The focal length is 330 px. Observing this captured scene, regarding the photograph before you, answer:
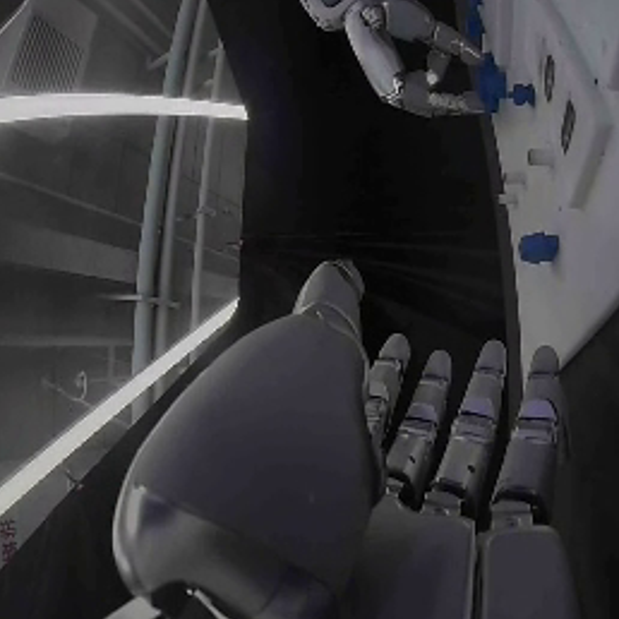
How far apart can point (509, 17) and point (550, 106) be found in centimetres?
10.5

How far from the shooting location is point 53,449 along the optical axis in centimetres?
117.3

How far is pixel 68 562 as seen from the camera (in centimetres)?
60.5

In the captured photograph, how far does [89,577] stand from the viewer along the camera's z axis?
1.953 feet

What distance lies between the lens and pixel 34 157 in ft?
5.42

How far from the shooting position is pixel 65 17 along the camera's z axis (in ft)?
5.94

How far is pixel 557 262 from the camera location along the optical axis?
0.482ft

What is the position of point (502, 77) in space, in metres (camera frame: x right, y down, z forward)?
(0.170, -0.160, 0.231)

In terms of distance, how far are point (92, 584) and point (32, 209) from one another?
202.0 cm

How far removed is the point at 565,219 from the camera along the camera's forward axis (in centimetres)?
13.3

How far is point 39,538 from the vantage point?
2.080 ft

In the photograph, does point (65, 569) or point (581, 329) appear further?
point (65, 569)

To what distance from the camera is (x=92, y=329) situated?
7.149ft

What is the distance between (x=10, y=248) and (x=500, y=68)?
225.0 centimetres

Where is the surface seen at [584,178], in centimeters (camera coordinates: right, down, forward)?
(11.0, -4.1, 10.0)

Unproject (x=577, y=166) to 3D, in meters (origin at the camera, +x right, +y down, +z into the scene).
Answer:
(0.107, -0.044, 0.101)

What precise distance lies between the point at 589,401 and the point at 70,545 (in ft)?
3.33

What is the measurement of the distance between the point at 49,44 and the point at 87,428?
2363 millimetres

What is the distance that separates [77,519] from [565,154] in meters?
1.06
